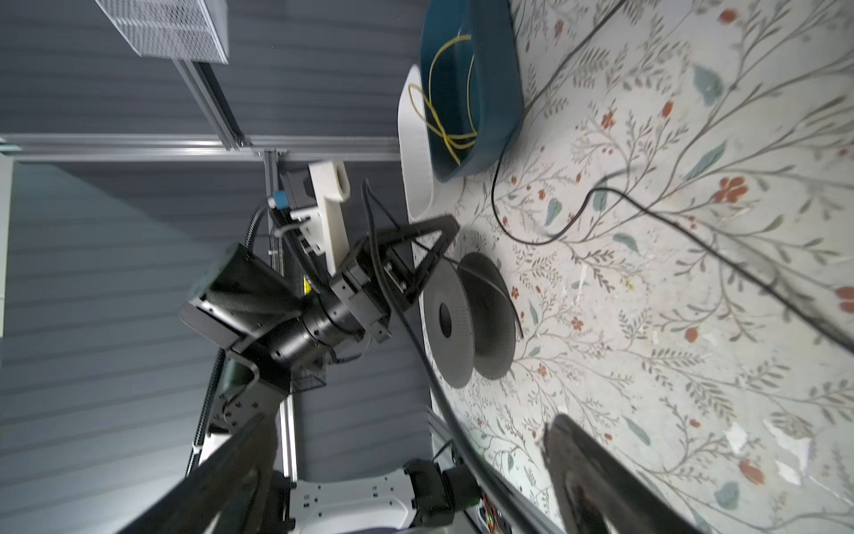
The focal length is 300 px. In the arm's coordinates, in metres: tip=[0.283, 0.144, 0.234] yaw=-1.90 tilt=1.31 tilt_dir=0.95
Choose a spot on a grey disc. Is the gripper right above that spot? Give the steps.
Grey disc: pixel (446, 303)
Where the gripper would land: (822, 340)
Offset right in the picture ≈ -0.343 m
Offset up in the picture ≈ -0.082 m, ignoring height (the point only appears above the landing spot because of the viewpoint)
Picture right, in the arm's axes = (cos(yaw), sin(yaw)) = (cos(-1.90), sin(-1.90)) = (-0.323, -0.946)
Picture up, in the arm's axes = (-sin(yaw), cos(yaw)) = (0.946, -0.323)
Move = offset right × picture right + offset up × picture up = -0.343 × (-0.323, -0.946) + (-0.082) × (0.946, -0.323) = (0.033, 0.351) m
Goal = tip + move = (0.283, 0.144) + (0.033, 0.351) = (0.316, 0.495) m
Length of the move = √(0.033² + 0.351²) = 0.353 m
Lined up (within 0.02 m)? 0.353 ≥ 0.02, so no
